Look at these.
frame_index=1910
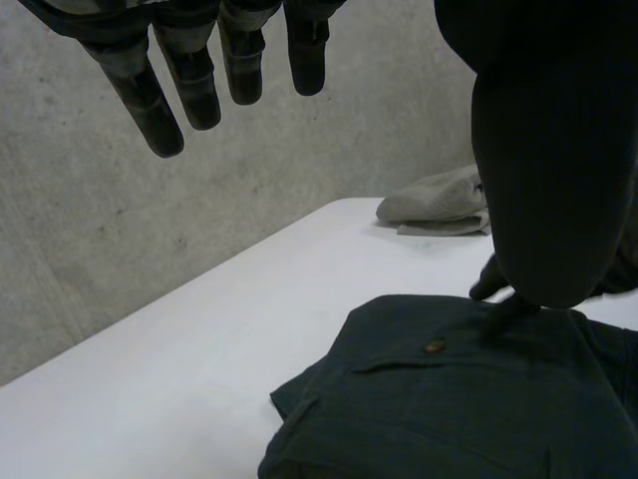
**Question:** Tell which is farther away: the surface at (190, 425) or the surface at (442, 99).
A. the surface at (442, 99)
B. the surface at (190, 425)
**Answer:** A

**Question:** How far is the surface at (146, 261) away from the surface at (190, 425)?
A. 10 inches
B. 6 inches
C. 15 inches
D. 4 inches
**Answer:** C

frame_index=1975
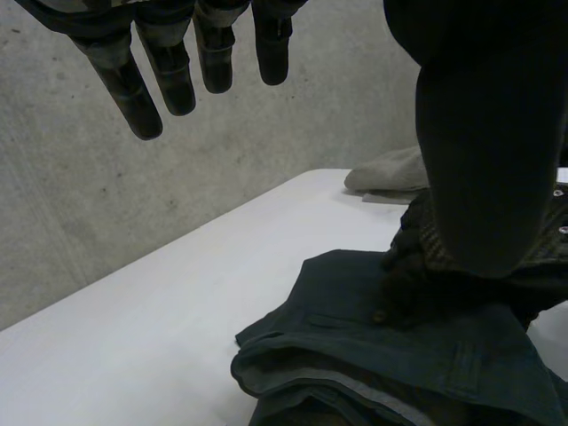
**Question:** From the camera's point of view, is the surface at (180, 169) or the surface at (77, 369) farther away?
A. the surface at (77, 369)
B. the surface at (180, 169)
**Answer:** B

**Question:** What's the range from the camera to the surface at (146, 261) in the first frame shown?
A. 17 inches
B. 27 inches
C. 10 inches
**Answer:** B

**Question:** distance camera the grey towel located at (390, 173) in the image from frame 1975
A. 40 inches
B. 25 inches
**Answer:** B

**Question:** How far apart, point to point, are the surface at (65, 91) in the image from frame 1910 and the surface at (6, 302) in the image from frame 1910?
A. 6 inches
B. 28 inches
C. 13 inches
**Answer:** C

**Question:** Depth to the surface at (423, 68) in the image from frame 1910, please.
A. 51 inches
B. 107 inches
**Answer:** A

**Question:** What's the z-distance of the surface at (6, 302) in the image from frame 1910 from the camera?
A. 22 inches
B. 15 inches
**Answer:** A

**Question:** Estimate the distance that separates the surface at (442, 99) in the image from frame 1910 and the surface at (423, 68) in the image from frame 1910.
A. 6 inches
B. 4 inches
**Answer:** A

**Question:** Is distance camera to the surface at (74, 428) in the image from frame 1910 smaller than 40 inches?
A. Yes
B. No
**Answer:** A

